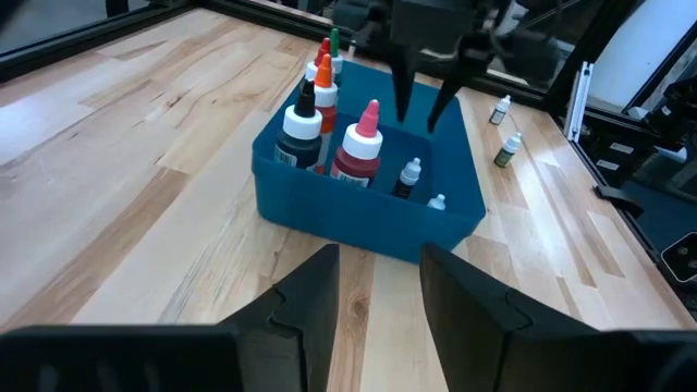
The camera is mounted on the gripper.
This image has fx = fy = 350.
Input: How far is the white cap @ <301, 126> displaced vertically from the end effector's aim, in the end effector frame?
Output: up by 1.8 cm
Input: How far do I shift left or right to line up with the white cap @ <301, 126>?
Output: left by 4.6 cm
